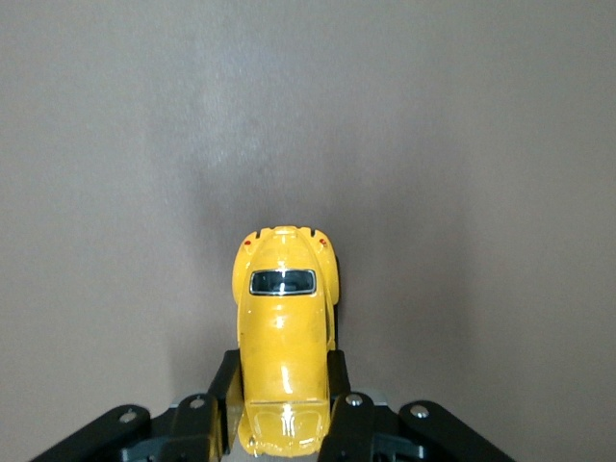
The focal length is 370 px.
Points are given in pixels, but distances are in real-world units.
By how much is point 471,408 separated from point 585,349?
67 millimetres

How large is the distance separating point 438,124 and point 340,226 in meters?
0.067

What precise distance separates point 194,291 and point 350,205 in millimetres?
85

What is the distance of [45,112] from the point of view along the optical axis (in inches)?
6.55

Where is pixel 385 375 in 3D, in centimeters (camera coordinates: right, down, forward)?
(3.8, 7.2, 18.6)

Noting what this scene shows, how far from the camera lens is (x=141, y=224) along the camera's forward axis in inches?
6.81

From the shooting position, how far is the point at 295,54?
17.0 cm

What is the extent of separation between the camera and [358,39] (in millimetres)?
171

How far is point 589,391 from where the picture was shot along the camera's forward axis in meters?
0.193

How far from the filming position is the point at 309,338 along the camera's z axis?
0.141 meters

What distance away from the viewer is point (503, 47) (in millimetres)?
175

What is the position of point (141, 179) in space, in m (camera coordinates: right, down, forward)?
(-0.078, -0.024, 0.171)

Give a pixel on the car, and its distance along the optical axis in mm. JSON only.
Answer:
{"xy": [283, 332], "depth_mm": 140}

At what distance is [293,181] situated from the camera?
0.175m

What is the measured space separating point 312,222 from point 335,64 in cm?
7.4
